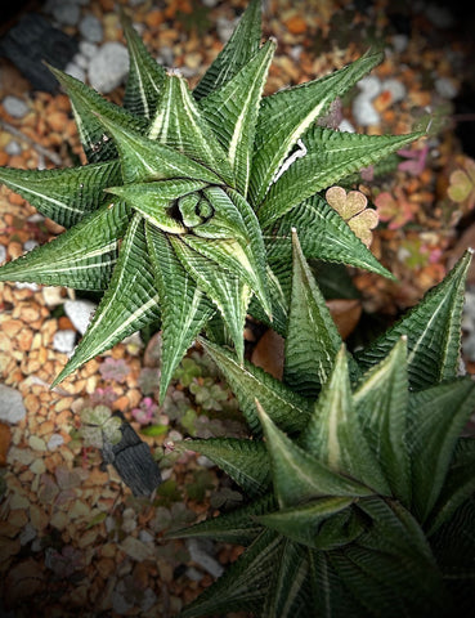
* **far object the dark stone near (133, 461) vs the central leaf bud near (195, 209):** The dark stone
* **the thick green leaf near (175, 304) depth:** 22 centimeters
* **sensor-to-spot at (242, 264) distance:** 21 centimeters
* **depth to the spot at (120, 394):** 31 centimeters
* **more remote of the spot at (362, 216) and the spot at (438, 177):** The spot at (438, 177)
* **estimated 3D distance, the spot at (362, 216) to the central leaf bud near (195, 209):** 8 centimeters
